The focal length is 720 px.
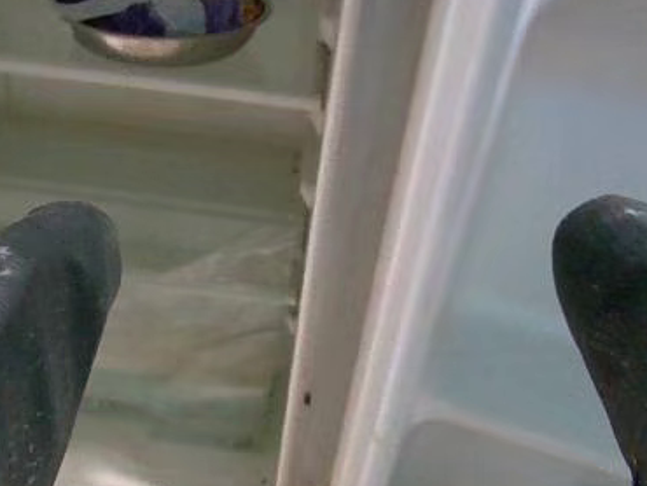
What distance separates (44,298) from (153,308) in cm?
54.5

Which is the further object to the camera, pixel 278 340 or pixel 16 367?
pixel 278 340

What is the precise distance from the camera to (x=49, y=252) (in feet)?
0.250

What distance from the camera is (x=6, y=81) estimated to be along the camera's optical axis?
0.756m

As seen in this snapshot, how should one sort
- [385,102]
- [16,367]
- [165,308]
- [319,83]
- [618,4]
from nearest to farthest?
[16,367], [618,4], [385,102], [319,83], [165,308]

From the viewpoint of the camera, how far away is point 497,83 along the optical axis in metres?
0.224

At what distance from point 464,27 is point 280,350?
17.80 inches

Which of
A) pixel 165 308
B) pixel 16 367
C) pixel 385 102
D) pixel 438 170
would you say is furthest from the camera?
pixel 165 308

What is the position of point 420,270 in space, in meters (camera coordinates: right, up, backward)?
(0.037, -0.010, -0.275)

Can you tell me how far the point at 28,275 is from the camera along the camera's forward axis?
70 millimetres

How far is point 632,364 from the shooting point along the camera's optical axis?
0.279 feet

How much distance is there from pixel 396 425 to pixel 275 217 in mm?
369

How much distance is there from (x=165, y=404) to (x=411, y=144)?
20.25 inches

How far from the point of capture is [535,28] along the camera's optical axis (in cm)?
22.1

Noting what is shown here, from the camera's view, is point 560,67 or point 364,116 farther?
point 364,116

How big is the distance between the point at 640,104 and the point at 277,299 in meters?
0.383

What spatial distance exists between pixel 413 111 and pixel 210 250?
0.415m

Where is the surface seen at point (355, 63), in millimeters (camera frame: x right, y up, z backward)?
(14, 81, -318)

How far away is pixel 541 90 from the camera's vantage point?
0.246 metres

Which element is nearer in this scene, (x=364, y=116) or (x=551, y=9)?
(x=551, y=9)

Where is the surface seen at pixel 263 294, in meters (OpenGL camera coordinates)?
(-0.050, -0.042, -0.582)

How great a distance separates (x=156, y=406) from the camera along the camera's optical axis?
69.3 centimetres

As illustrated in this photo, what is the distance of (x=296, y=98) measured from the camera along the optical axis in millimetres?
475
